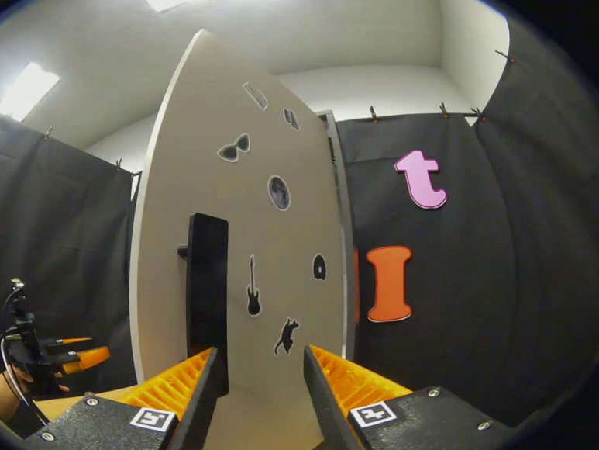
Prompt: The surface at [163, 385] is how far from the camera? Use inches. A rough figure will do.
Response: 3 inches.

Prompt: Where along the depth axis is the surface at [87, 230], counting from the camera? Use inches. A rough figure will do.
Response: 33 inches.

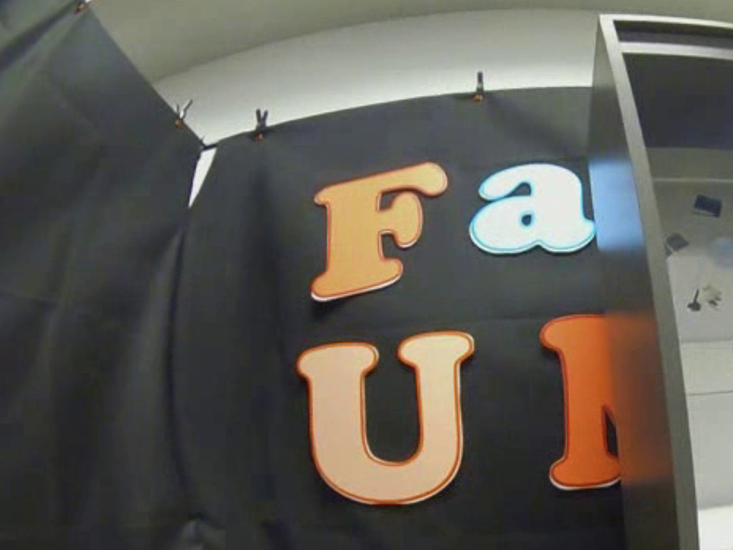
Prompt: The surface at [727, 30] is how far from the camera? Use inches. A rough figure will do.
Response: 18 inches.

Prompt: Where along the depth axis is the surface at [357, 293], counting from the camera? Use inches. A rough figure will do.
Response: 36 inches.

